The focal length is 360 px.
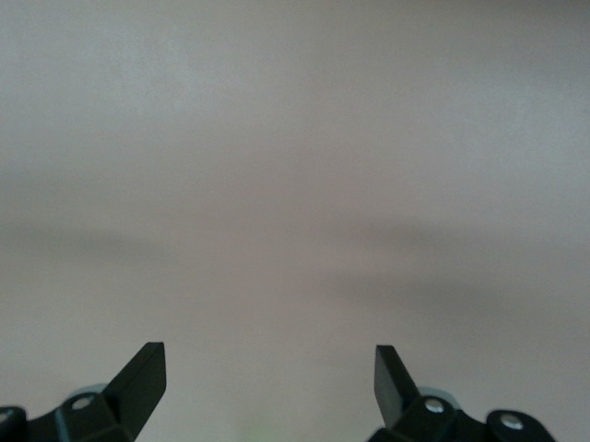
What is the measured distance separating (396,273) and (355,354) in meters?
0.155

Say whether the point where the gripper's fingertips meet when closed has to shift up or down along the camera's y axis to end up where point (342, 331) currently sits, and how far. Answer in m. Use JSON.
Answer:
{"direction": "down", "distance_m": 0.115}

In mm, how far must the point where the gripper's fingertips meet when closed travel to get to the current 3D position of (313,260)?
385

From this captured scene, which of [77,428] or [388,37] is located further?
[388,37]

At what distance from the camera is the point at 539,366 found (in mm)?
584

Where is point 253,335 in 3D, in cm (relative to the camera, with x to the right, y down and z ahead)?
(-7.1, 18.4, 57.9)

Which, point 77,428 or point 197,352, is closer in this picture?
point 77,428

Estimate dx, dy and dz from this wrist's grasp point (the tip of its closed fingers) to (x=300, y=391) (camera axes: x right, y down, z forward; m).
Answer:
(0.017, 0.228, 0.439)

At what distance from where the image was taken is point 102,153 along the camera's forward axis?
51.3cm

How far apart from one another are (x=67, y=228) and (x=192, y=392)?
33.7 centimetres

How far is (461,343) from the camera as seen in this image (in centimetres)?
57.6

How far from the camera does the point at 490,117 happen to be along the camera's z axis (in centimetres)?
49.3

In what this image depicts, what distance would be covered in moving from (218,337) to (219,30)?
1.501 ft

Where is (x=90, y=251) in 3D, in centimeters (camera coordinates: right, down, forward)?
(-32.0, 4.6, 54.9)

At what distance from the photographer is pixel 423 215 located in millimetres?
527

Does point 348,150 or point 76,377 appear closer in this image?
point 348,150

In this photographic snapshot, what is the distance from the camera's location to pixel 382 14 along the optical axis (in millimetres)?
465

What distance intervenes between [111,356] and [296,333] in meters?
0.314

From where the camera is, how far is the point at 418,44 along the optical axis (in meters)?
0.473

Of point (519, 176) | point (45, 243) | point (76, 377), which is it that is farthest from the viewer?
point (76, 377)

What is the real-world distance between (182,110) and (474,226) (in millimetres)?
458

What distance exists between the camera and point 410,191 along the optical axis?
520 millimetres

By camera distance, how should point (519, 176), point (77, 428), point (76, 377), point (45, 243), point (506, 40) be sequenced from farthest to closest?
point (76, 377)
point (45, 243)
point (519, 176)
point (506, 40)
point (77, 428)

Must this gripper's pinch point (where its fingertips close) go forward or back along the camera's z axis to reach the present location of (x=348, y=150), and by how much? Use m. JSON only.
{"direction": "forward", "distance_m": 0.343}

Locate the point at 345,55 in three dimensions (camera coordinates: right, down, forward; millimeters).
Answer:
(64, -225, 477)

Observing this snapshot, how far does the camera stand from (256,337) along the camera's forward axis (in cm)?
58.0

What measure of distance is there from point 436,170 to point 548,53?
20.7 centimetres
